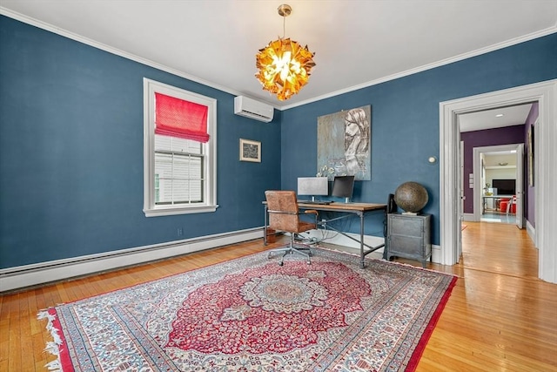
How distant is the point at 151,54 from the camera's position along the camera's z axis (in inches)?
126

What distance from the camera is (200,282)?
2.61 metres

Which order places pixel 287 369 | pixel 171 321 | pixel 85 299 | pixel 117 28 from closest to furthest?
pixel 287 369 → pixel 171 321 → pixel 85 299 → pixel 117 28

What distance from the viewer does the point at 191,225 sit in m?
3.85

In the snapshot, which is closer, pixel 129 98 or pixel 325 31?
pixel 325 31

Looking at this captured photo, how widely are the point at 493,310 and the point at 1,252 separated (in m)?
4.55

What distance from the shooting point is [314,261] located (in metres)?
3.33

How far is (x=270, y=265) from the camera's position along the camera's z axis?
319cm

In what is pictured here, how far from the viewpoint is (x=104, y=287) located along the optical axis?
98.9 inches

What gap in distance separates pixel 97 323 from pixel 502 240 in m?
6.38

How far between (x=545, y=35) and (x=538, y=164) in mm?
1409

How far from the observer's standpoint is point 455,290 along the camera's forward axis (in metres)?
2.44

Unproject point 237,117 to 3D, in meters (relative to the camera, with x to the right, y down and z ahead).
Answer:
(-0.77, -1.28, 4.51)

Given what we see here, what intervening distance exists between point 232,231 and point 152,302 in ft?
7.45

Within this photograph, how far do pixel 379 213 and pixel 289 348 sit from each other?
9.57ft

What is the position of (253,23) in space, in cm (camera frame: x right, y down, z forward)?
(-26, -168, 251)

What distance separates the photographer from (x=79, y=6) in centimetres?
232

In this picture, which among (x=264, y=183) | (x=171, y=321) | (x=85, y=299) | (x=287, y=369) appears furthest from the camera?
(x=264, y=183)

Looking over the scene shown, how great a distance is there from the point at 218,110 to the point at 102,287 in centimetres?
303

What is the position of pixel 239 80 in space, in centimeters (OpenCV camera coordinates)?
(-64, -174, 399)

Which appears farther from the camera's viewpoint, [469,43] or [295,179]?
[295,179]

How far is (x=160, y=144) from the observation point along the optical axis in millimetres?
3590
